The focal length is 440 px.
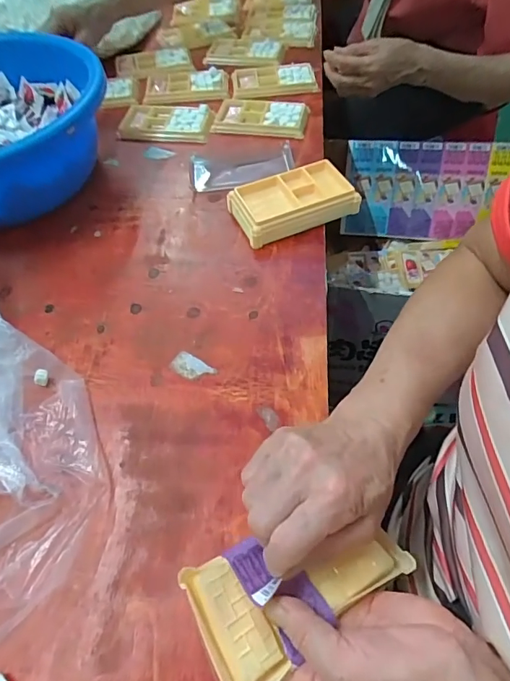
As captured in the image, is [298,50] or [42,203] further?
[298,50]

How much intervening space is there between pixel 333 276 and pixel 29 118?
53.8 cm

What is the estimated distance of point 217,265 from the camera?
0.500 m

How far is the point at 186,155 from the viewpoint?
629 millimetres

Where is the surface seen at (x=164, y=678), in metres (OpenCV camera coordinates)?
(-0.059, 0.220, 0.287)

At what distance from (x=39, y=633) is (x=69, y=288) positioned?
0.328 meters

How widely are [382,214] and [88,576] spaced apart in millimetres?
779

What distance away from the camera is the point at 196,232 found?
53.7 cm

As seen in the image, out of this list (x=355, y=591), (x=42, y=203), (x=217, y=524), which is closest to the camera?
(x=355, y=591)

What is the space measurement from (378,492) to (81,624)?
0.741 feet

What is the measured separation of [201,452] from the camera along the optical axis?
14.77 inches

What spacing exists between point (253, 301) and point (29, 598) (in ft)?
1.030

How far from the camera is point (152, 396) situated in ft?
1.329

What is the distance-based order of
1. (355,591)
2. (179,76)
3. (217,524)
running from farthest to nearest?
(179,76) → (217,524) → (355,591)

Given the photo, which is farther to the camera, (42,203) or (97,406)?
(42,203)

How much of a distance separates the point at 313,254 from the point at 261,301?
0.291 feet

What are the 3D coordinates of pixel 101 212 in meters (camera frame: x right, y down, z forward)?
(-0.195, -0.163, 0.561)

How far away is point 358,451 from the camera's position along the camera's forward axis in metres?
0.274

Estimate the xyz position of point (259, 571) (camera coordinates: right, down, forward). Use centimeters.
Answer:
(0.3, 14.1, 27.0)

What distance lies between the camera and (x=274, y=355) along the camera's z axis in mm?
426

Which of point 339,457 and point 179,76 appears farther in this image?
point 179,76

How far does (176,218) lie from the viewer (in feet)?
1.803

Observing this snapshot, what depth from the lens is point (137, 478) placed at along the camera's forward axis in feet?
1.194
